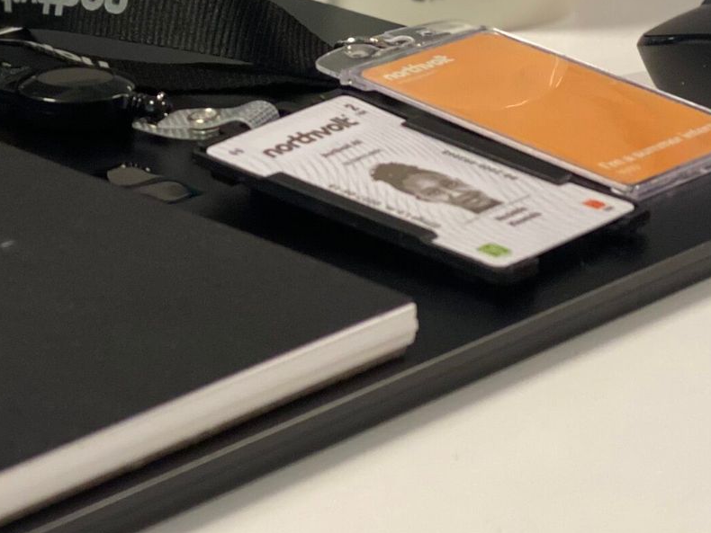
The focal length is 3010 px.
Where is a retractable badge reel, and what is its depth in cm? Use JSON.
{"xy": [98, 100], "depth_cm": 75.9}
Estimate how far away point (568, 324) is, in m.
0.692
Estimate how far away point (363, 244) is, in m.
0.706
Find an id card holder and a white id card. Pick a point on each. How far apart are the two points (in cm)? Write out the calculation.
Id card holder: at (545, 105), depth ~ 75.9 cm
White id card: at (416, 188), depth ~ 71.5 cm
Difference in the image plane ~ 4.1 cm
Depth difference = 75.9 - 71.5 = 4.4 cm
Total distance = sqrt(difference in the image plane**2 + depth difference**2) = sqrt(4.1**2 + 4.4**2) = 6.0 cm
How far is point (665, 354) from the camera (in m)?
0.692
